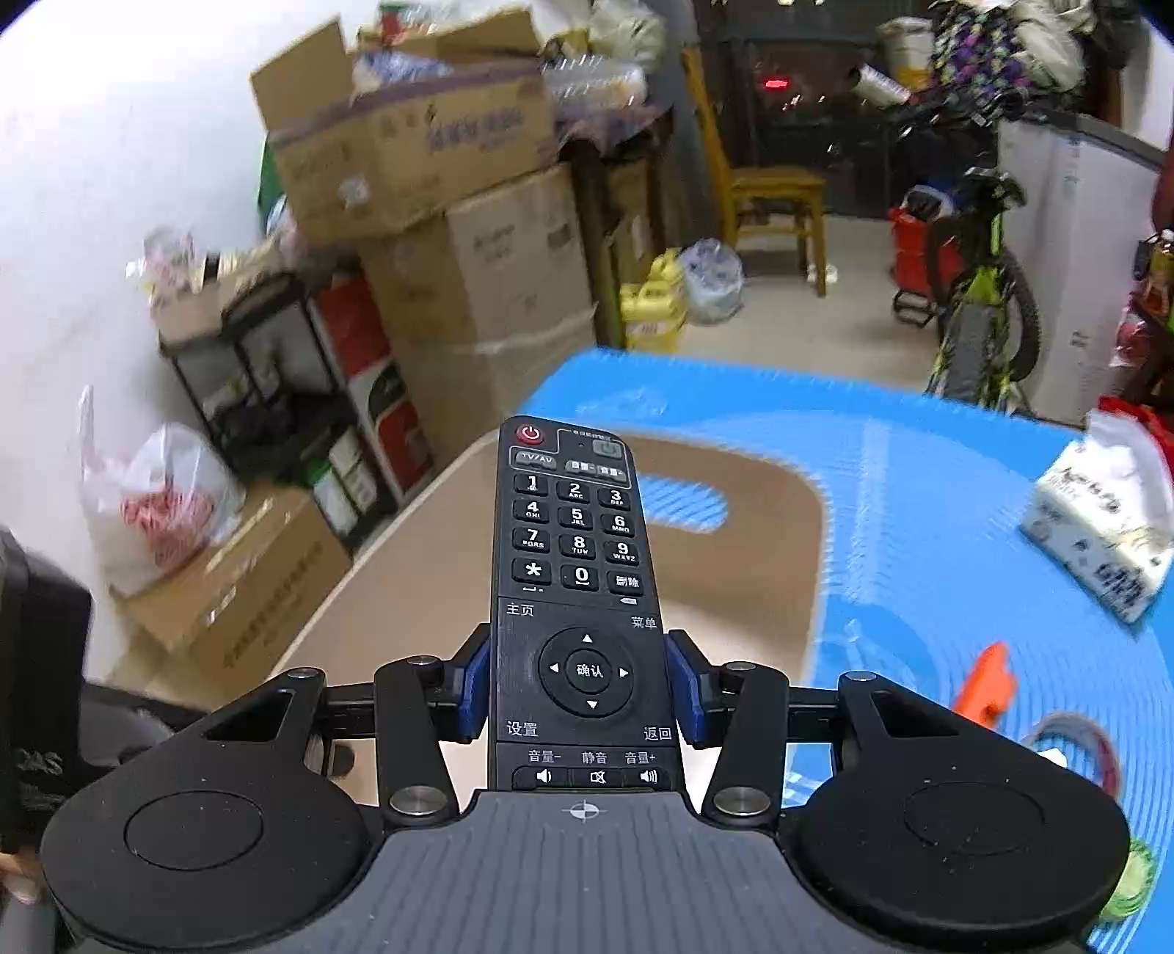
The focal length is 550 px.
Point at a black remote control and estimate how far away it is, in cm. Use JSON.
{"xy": [580, 704], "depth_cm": 10.7}
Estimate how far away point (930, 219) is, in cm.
143.5
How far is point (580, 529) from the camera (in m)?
0.138
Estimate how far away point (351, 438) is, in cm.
107.3
